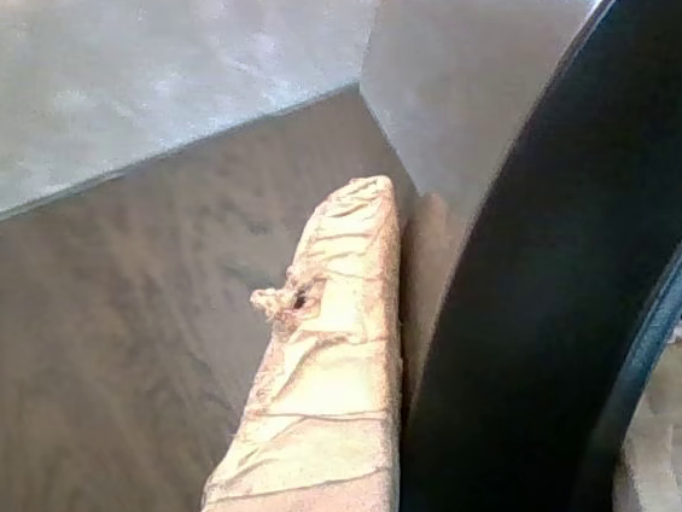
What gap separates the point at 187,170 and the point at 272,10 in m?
0.146

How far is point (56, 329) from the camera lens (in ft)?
2.187

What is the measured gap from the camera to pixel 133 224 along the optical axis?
0.653 metres

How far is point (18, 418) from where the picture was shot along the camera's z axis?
0.680 metres

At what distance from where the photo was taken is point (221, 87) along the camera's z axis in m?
0.636

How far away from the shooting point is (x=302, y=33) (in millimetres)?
630

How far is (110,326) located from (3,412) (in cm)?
11.7

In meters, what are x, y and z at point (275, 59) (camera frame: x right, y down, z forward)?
(-0.051, -0.158, 0.634)

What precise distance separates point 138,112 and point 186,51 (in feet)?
0.206

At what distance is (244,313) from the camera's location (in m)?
0.669

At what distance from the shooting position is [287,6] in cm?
62.6

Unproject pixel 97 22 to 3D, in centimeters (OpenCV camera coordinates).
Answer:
(-19.0, -18.4, 62.6)

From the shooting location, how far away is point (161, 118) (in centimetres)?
63.8

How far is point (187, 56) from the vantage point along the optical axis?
2.070ft

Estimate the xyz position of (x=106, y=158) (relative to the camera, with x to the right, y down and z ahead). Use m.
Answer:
(-0.187, -0.078, 0.643)
